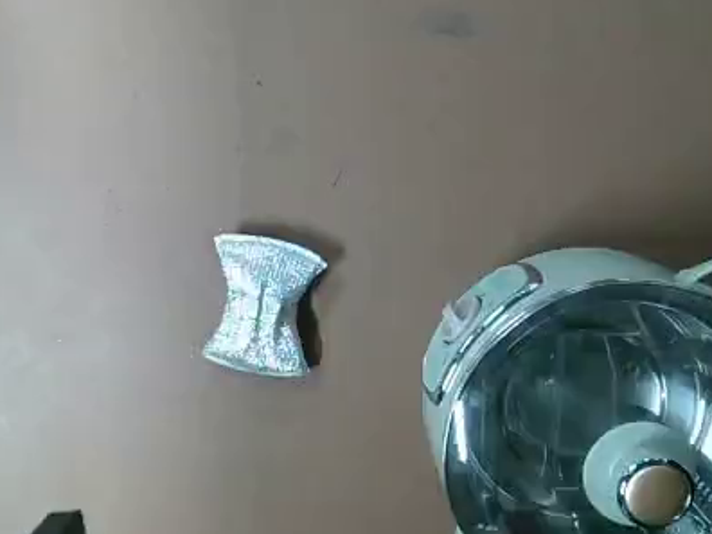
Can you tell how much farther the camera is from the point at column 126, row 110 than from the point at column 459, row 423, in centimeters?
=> 9.4 cm.
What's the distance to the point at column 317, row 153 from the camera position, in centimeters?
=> 57.6 cm.
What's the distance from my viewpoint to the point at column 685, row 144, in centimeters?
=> 56.7 cm.
